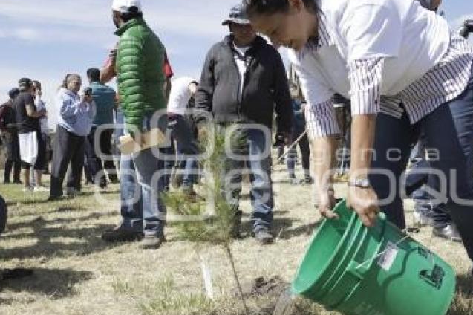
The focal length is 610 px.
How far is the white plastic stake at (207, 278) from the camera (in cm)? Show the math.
Endpoints: (202, 256), (211, 300)
Physical span ≈ 23.5 cm
Span in the image = √((211 − 202)² + (300 − 256)²) = 45 px
Distance from the camera = focal length × physical span ÷ span in the image = 610 × 23.5 ÷ 45 = 318.6 cm
